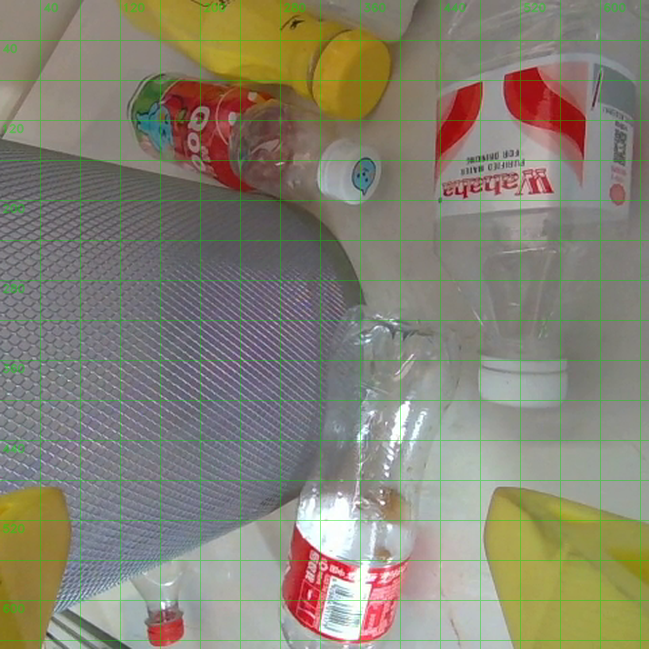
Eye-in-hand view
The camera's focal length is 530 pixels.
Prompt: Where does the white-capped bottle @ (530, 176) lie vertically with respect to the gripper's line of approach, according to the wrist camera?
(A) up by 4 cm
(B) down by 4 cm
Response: A

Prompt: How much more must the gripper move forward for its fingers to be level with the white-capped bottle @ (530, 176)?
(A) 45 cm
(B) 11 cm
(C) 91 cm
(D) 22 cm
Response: B

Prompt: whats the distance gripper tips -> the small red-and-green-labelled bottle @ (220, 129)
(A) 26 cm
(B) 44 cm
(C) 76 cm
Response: A

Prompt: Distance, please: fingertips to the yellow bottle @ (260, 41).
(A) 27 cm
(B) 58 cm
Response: A

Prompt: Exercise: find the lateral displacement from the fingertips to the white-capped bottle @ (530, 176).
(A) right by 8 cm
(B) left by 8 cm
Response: A

